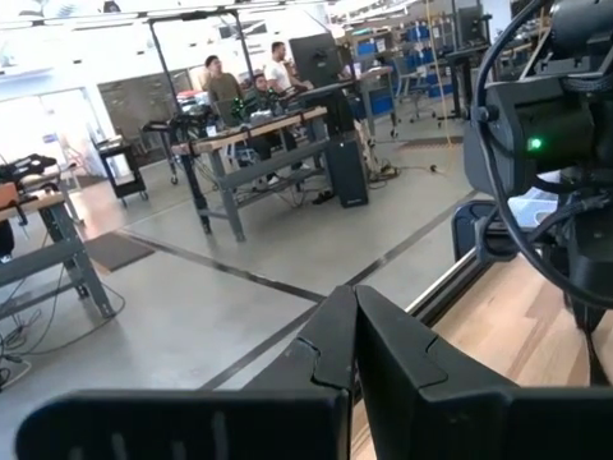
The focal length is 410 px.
Prompt: Compute the depth of pixel (244, 168) in camera coordinates.
a) 3.6 m b) 6.5 m
Response: a) 3.6 m

Prompt: Which is closer to where the photo was taken from, pixel (558, 364) or pixel (136, 359)?
a) pixel (136, 359) b) pixel (558, 364)
Response: b) pixel (558, 364)

Prompt: How far does pixel (147, 265) lie from the point of view of this shot?
a) 5.0 m b) 3.5 m
Response: b) 3.5 m

Prompt: How far off is pixel (150, 60) from whoever took this picture?
a) 10.3 m b) 5.0 m c) 21.3 m d) 43.9 m
Response: b) 5.0 m

Prompt: Is the distance from the camera to pixel (328, 44) greater than the distance to pixel (273, 375)?
a) No b) Yes
Response: b) Yes

Prompt: How far is pixel (150, 60) away from pixel (244, 168)?
a) 2.5 m b) 1.2 m c) 0.6 m
Response: a) 2.5 m

